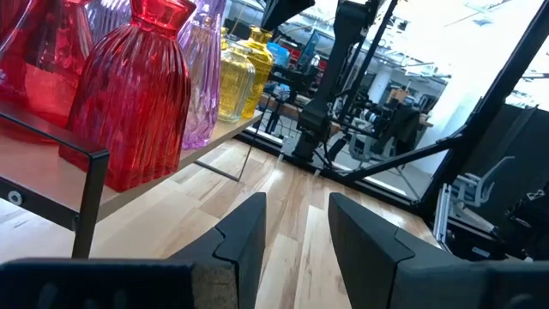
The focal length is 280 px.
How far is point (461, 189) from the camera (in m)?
3.334
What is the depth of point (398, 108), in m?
2.704
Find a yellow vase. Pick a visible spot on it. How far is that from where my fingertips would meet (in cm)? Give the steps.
Where the fingertips would meet: pixel (301, 205), depth ≈ 11.0 cm
Yellow vase: pixel (260, 57), depth ≈ 39.0 cm
Ahead = object depth - fingertip depth = 39.0 - 11.0 = 28.0 cm
Right of the fingertips ≈ -3.2 cm
Down from the fingertips ≈ -15.9 cm
Total distance = √(ahead² + right² + down²) = √(28.0² + (-3.2)² + (-15.9)²) = 32.4 cm
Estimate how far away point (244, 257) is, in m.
0.063
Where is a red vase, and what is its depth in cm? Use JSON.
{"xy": [129, 112], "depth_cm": 15.3}
